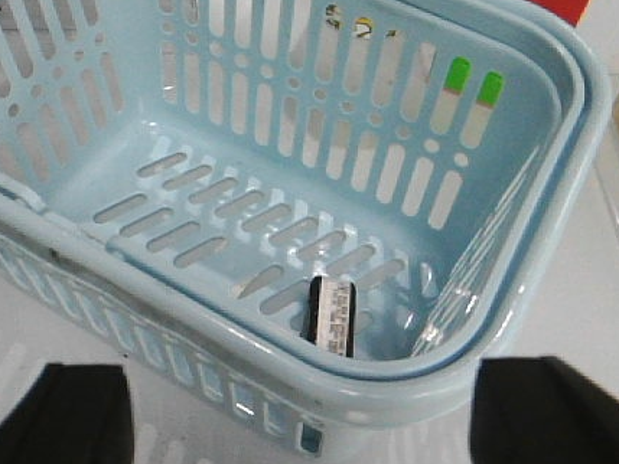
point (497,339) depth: 24.3 cm
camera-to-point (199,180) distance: 49.7 cm
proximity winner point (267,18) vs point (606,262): point (267,18)
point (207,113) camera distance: 49.8 cm
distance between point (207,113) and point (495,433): 42.3 cm
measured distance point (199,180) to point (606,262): 28.5 cm
